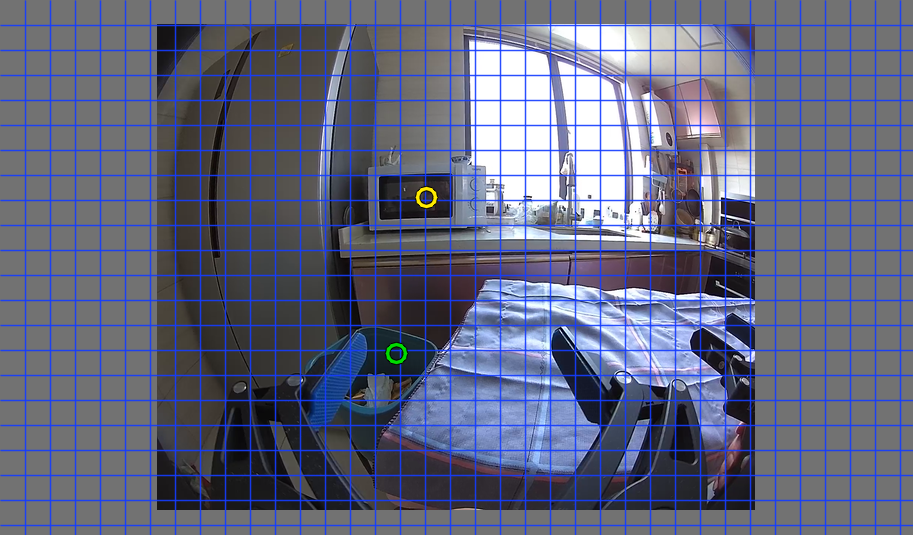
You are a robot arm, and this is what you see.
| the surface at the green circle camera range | 42.0 cm |
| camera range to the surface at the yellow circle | 81.8 cm |
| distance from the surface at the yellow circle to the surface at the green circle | 58.0 cm |
